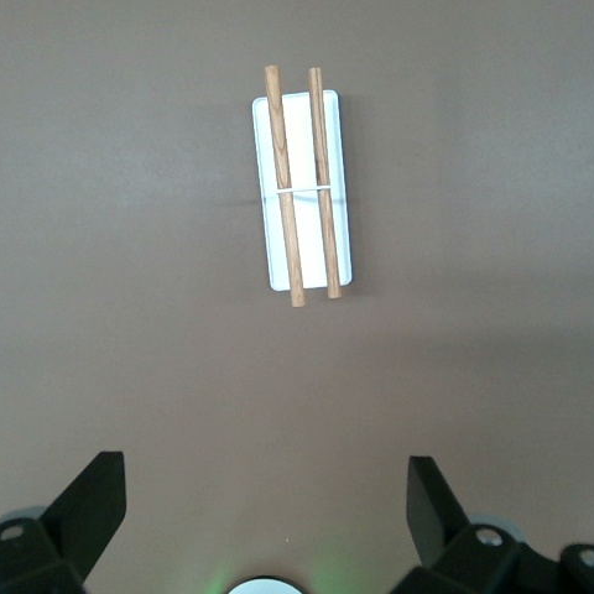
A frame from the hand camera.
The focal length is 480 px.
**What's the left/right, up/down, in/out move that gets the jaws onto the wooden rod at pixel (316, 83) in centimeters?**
The move is 2.9 cm to the right, 25.7 cm up and 35.1 cm forward.

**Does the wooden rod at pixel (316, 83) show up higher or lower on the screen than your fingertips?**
The wooden rod at pixel (316, 83) is higher in the image.

